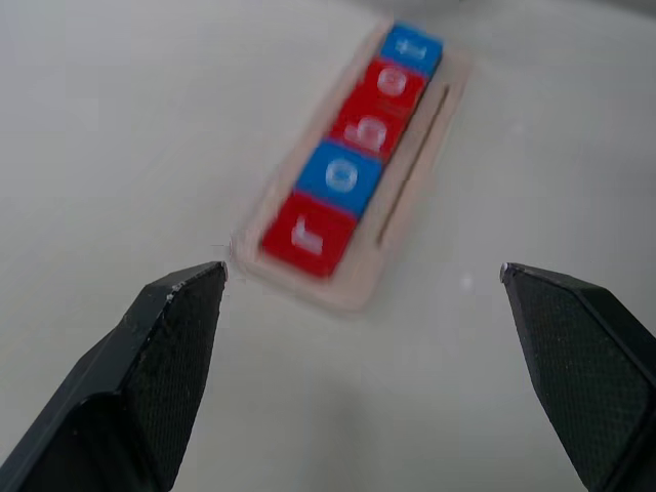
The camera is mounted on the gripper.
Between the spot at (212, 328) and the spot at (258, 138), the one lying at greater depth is the spot at (258, 138).
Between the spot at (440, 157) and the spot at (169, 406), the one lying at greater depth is the spot at (440, 157).
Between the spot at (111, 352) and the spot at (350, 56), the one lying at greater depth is the spot at (350, 56).
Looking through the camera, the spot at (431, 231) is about 0.18 m away.
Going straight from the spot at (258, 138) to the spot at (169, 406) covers 0.15 m.
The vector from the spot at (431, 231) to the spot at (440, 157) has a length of 0.04 m.
